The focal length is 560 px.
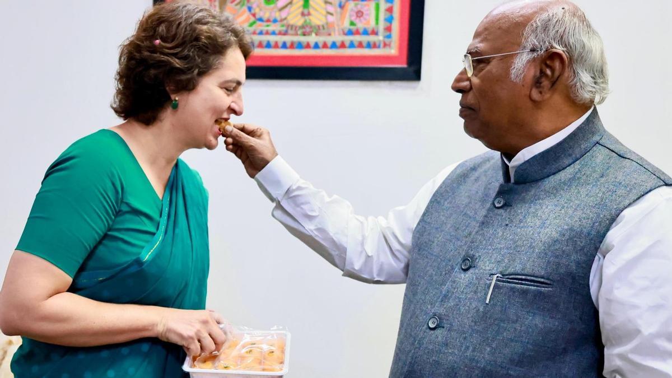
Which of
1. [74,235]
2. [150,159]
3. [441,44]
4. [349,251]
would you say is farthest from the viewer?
[441,44]

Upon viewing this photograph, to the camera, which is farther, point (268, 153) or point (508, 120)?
point (268, 153)

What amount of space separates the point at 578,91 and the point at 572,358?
51 cm

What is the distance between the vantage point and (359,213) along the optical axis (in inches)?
76.7

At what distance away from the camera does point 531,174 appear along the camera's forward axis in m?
1.13

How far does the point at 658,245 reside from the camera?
916 millimetres

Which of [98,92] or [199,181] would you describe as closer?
[199,181]

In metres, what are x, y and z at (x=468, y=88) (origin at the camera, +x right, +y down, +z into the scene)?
(0.28, -0.21, 1.19)

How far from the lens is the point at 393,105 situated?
6.20 ft

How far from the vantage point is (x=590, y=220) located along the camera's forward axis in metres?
1.00

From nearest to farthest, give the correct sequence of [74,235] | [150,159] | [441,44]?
[74,235] → [150,159] → [441,44]

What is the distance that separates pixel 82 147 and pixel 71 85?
114cm

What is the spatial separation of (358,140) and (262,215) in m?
0.44

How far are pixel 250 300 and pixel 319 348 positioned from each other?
0.30m

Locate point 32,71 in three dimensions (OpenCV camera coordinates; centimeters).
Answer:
(-113, -44, 209)

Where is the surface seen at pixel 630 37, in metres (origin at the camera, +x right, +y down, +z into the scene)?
(0.93, -0.48, 1.76)

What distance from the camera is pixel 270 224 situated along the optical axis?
201cm

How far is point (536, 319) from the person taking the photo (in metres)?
1.02

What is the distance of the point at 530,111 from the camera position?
112 centimetres

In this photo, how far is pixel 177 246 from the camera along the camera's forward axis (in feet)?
3.91

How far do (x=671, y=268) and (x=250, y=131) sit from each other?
0.96 meters

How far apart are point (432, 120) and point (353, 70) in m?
0.31

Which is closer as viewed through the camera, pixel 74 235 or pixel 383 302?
pixel 74 235
